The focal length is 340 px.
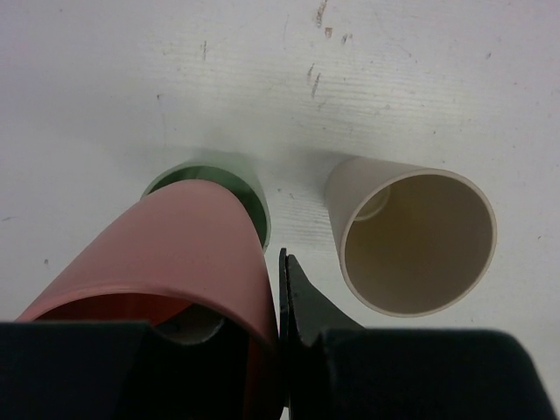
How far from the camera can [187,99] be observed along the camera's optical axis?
0.28 metres

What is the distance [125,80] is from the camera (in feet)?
0.88

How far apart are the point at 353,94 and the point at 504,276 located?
24.0 centimetres

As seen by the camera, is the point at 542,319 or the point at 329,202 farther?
the point at 542,319

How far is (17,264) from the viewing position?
12.39 inches

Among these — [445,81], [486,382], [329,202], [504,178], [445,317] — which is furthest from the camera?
[445,317]

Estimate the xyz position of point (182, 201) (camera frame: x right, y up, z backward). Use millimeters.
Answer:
(-41, 4, -134)

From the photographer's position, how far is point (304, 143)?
292 mm

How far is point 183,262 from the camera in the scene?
97mm

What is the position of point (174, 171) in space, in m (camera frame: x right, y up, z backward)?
(-0.062, 0.023, -0.190)

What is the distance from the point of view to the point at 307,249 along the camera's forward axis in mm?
323

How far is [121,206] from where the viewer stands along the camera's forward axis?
0.30 metres

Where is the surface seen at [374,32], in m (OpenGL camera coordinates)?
(0.071, 0.142, -0.267)

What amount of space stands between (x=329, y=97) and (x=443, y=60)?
9.7 centimetres

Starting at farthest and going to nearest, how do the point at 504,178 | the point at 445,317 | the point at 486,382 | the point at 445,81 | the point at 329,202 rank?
the point at 445,317 → the point at 504,178 → the point at 445,81 → the point at 329,202 → the point at 486,382

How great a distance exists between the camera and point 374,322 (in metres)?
0.35

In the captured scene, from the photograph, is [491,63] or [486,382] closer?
[486,382]

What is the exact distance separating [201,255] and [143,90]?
0.723 ft

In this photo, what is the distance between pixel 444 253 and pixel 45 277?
1.140ft

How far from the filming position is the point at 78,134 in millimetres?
280

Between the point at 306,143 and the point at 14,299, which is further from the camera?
the point at 14,299

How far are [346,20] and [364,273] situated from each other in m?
0.19

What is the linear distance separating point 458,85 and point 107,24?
0.28 metres
